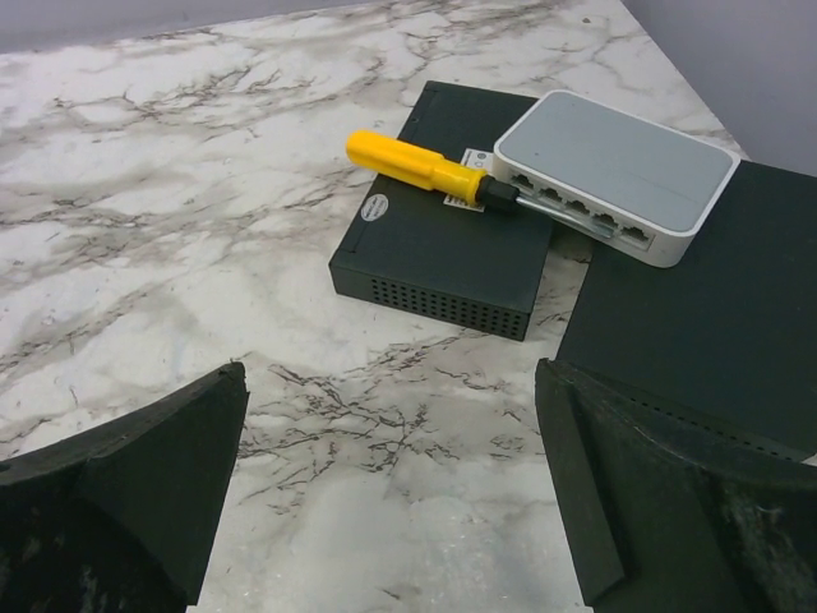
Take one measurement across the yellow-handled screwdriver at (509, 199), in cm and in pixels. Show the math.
True size ≈ 14.6 cm
Edges: (347, 140), (610, 237)
Size in pixels = √((610 - 347)² + (237 - 140)²) = 280 px
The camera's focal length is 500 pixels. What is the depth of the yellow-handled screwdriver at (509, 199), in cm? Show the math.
Depth = focal length × true size / size in pixels = 500 × 14.6 / 280 = 26.1 cm
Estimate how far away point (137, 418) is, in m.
0.101
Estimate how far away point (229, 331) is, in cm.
25.5
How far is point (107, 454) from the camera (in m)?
0.084
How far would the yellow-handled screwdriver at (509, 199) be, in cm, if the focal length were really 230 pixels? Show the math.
Depth = focal length × true size / size in pixels = 230 × 14.6 / 280 = 12.0 cm
